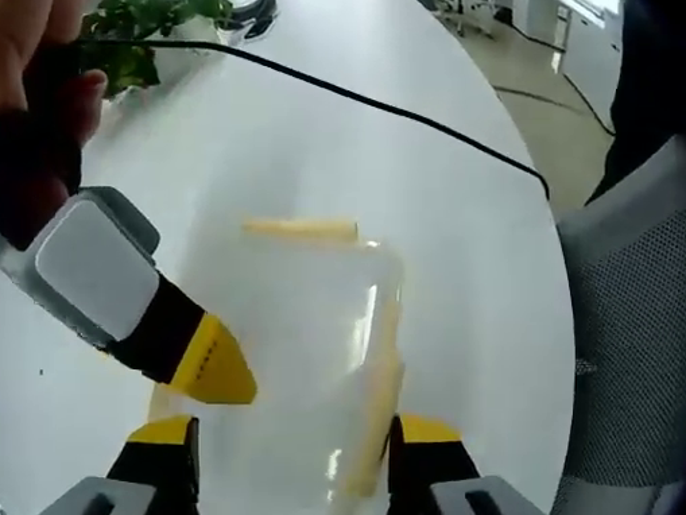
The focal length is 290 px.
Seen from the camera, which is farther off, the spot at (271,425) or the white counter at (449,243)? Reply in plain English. Looking at the spot at (271,425) and the white counter at (449,243), the one further back is the white counter at (449,243).
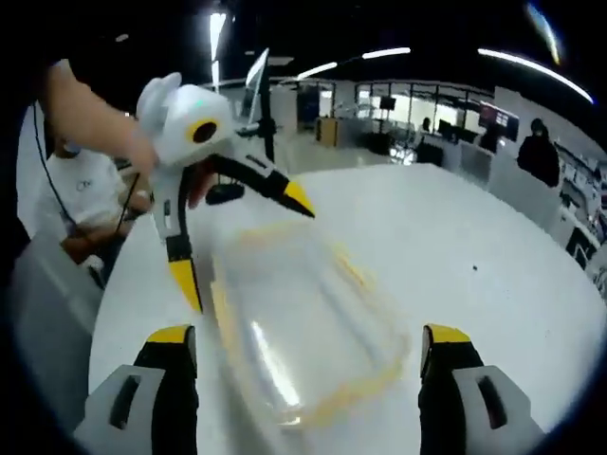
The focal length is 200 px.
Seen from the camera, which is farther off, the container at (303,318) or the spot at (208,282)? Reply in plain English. Looking at the container at (303,318) and the spot at (208,282), the one further back is the spot at (208,282).
